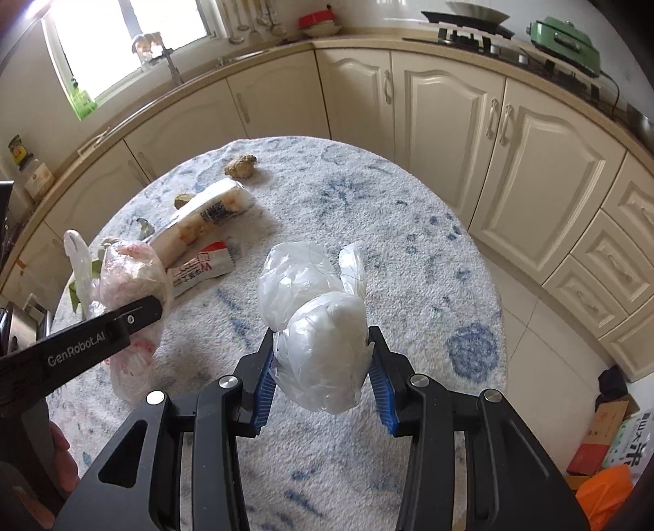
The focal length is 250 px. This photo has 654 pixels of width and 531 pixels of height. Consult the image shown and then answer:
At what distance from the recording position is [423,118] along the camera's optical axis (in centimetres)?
72.8

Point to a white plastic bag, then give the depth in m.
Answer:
[319, 331], 0.087 m

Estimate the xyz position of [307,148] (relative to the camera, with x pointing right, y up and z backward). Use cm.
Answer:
(-1.7, 15.2, -29.4)

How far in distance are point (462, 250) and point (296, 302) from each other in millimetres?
144

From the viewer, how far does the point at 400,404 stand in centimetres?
7.0

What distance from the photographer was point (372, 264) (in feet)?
0.598

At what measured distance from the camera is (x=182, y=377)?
15.5 cm

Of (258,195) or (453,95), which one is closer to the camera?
(258,195)

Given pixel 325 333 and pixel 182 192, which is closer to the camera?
pixel 325 333

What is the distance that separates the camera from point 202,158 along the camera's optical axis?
0.347m

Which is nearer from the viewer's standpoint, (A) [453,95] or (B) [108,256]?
(B) [108,256]

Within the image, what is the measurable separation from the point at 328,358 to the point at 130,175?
948 millimetres

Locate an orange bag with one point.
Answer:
(601, 486)

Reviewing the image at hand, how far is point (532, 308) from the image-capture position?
757 mm

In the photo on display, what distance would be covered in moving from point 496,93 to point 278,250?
781mm

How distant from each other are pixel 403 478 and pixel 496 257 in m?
1.049

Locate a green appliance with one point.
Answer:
[563,36]

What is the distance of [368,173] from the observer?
24.4cm

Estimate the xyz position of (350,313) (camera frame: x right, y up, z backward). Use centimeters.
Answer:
(1.1, -1.7, -9.2)

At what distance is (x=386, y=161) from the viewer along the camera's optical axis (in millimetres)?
253
